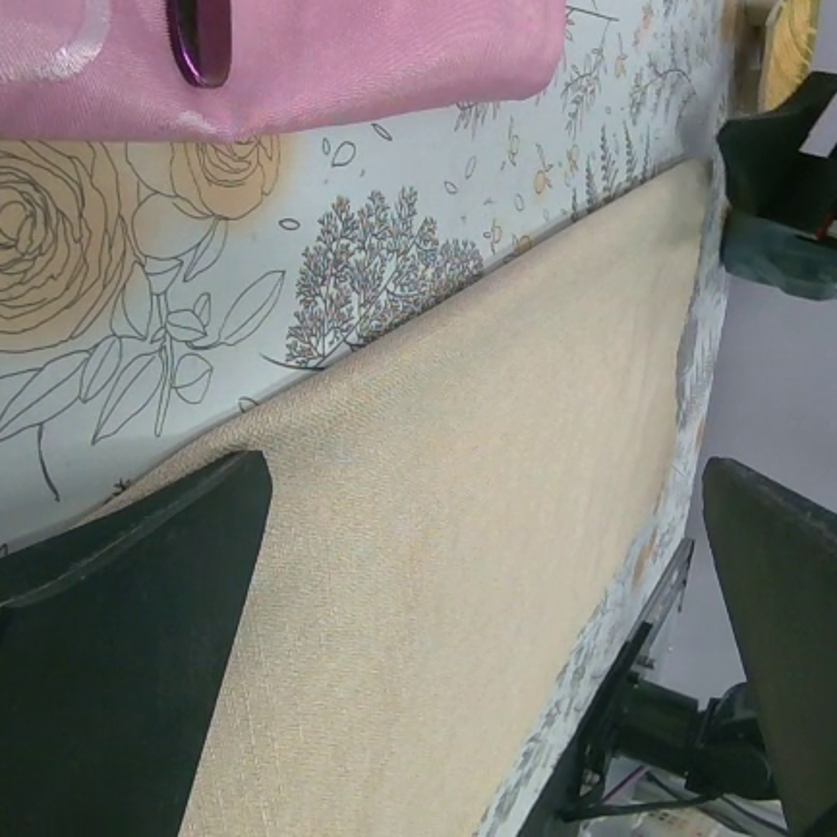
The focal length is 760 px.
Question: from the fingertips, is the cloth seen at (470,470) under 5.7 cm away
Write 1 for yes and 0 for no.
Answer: 0

